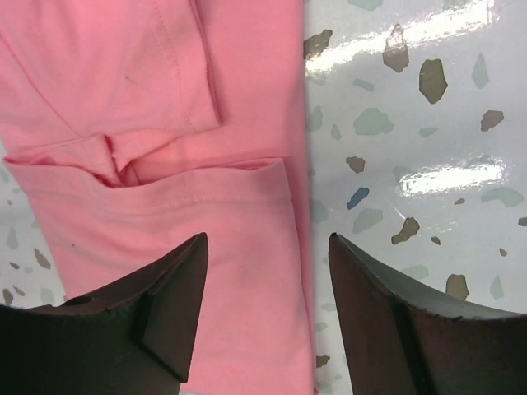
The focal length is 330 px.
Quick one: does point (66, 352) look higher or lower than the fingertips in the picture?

lower

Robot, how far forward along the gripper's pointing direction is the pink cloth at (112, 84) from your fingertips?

~3.9 in

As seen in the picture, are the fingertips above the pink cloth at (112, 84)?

no

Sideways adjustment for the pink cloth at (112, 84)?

3.8 in to the left

